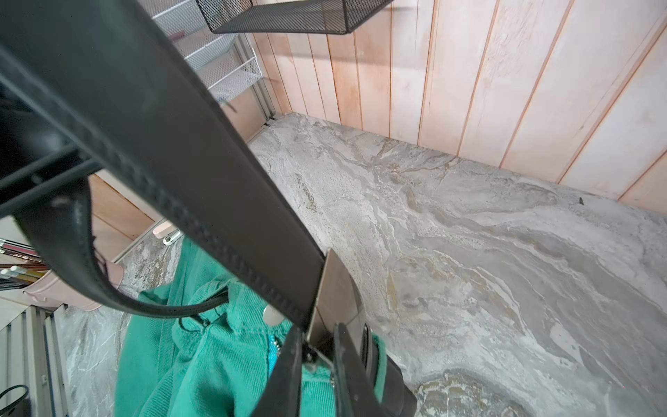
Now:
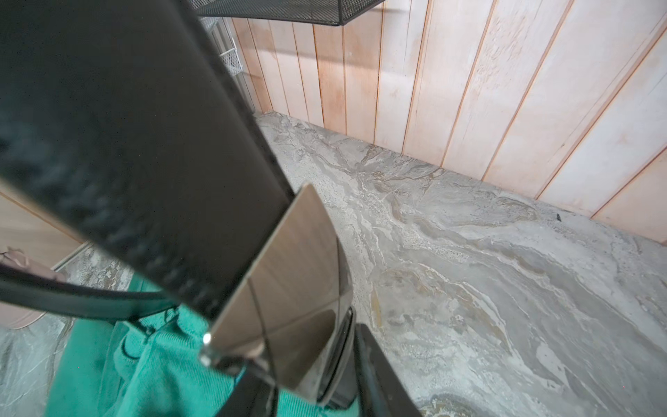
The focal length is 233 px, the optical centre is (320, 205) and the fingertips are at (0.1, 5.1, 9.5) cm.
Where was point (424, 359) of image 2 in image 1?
[437, 338]
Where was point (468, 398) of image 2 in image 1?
[479, 372]
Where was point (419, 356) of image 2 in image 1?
[433, 335]
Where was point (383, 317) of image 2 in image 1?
[398, 300]
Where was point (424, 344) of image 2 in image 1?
[438, 324]
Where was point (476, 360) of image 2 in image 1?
[488, 339]
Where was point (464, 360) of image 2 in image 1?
[476, 339]
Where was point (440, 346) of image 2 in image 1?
[453, 326]
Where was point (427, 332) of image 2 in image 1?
[440, 313]
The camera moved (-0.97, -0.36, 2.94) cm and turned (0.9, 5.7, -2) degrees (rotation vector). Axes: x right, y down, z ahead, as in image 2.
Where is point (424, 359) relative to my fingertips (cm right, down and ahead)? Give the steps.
Match in image 1: (437, 338)
Lens distortion: small
Without the rotation = (437, 338) rotated by (-0.9, -5.7, 2) degrees = (406, 341)
Disparity in x = 406 - 424 = -18 px
Pixels from centre = 406 - 320 = 86 px
Depth = (focal length · move right - pixels from centre · move ahead) / disparity = (233 · (-0.97) - 86 · 2.94) / (-18) = (-226.01 - 252.84) / (-18) = -478.85 / (-18) = 26.6 cm
Right of the camera ≈ 12.0 cm
Down from the camera ≈ 16.5 cm
From the fingertips = (right, down, depth) - fingertips = (12.0, 16.5, 26.6) - (0.1, 5.1, 9.5) = (11.9, 11.4, 17.1) cm
Would the fingertips close on that exact spot? no
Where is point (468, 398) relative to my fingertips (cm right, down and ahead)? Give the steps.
Match in image 1: (479, 372)
Lens distortion: small, but non-square pixels can throw off triangulation
Estimated depth ≈ 24.3 cm
Right of the camera ≈ 15.5 cm
Down from the camera ≈ 18.8 cm
From the fingertips = (right, down, depth) - fingertips = (15.5, 18.8, 24.3) - (0.1, 5.1, 9.5) = (15.4, 13.7, 14.8) cm
Would the fingertips close on that exact spot? no
